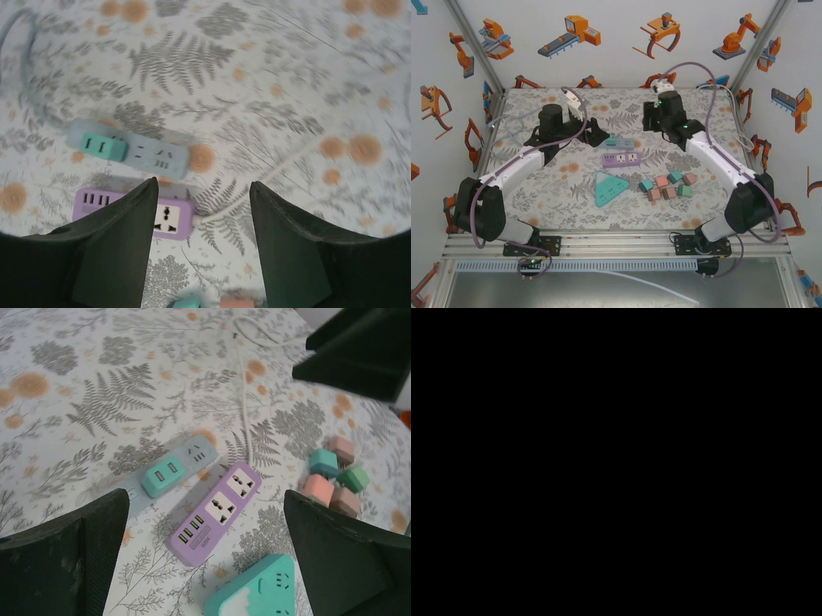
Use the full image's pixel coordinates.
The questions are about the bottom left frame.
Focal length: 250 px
**Question:** Distance from the end of the fingers to the plug at x=166, y=476, please.
A: 0.266 meters
B: 0.134 meters
**Answer:** B

